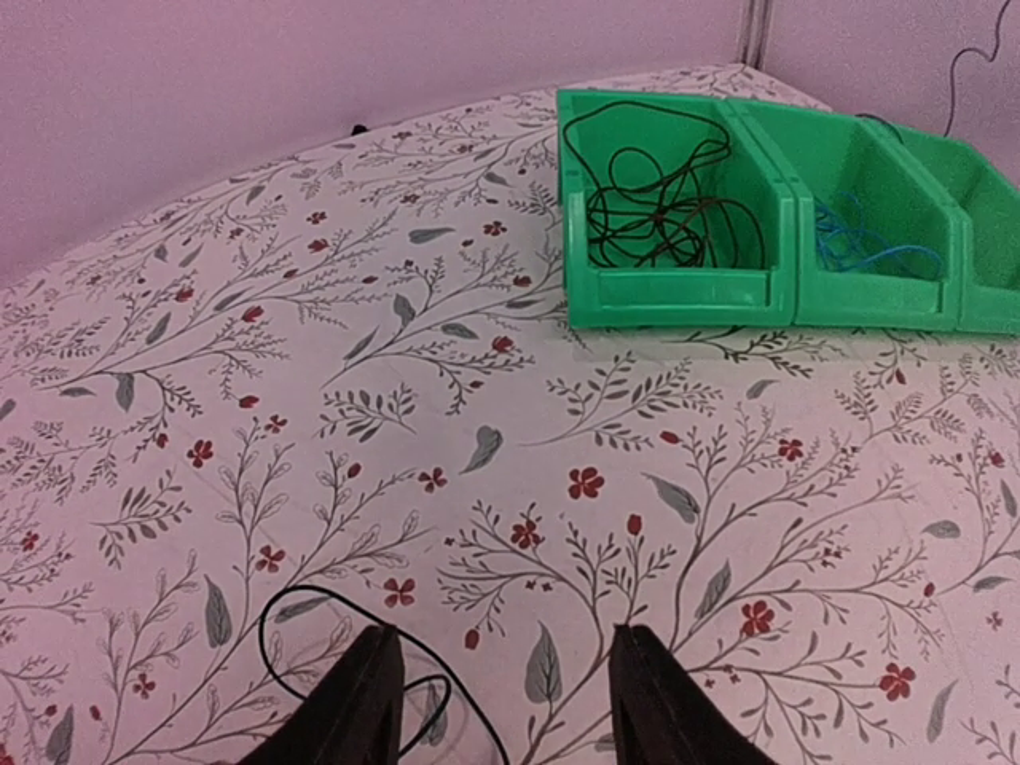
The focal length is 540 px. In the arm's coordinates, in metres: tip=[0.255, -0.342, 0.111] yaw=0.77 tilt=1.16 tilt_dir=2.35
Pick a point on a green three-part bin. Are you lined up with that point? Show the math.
Green three-part bin: pixel (926, 190)
Where the gripper would land if lowered straight down: (513, 706)
Gap right in the picture ≈ 0.262 m
Gap up in the picture ≈ 0.232 m
Picture right, in the arm's axes = (cos(yaw), sin(yaw)) = (cos(0.77), sin(0.77)) = (0.718, 0.696)
Picture up, in the arm's axes = (-sin(yaw), cos(yaw)) = (-0.696, 0.718)
Move = gap right · picture right + gap up · picture up = 0.262 · (0.718, 0.696) + 0.232 · (-0.696, 0.718) = (0.027, 0.349) m
Goal = tip + move = (0.255, -0.342) + (0.027, 0.349) = (0.282, 0.007) m
Length of the move = √(0.027² + 0.349²) = 0.350 m
Lined up (within 0.02 m)? 0.350 ≥ 0.02, so no
